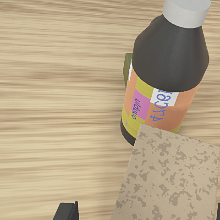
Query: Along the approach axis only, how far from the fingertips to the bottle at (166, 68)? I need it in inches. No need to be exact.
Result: The bottle at (166, 68) is 4 in ahead.
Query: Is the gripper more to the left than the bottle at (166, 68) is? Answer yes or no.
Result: yes
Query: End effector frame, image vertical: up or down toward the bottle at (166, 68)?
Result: Up, in the camera frame.
